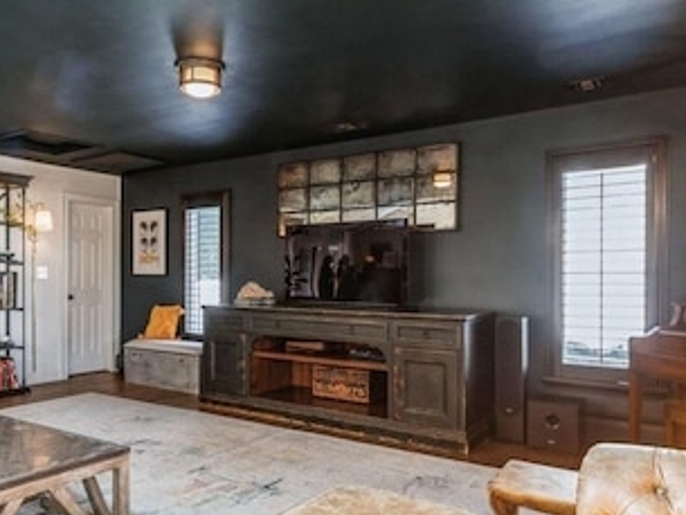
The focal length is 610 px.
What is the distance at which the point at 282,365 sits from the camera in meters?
5.51

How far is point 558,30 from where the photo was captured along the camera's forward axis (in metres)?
3.23

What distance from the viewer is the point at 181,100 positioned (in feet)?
14.0

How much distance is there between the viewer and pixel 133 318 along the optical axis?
706 centimetres

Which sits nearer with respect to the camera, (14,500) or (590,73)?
(14,500)

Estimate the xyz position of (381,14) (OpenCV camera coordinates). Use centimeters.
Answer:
(16, -114, 298)

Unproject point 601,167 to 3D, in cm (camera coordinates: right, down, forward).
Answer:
(175, -61, 450)

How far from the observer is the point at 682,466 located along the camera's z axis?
175 centimetres

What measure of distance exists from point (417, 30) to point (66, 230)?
4.98m

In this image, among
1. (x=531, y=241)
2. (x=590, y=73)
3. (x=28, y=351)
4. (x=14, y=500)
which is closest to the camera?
(x=14, y=500)

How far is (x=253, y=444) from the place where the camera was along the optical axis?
4173mm

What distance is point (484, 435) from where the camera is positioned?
4.51 m

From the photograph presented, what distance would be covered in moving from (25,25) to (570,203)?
3.68 meters

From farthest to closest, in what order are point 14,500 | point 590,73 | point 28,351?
point 28,351 > point 590,73 > point 14,500

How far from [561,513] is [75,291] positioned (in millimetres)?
6091

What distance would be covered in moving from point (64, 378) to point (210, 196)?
264 centimetres

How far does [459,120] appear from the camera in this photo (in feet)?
16.2

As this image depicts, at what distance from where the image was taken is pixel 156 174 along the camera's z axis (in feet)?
22.6

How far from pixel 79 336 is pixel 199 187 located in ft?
7.38

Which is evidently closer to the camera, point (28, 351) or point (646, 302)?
point (646, 302)

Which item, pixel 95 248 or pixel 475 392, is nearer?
pixel 475 392

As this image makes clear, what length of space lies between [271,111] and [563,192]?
2.21 meters

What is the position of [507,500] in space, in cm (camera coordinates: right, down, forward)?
(53, 81, 205)
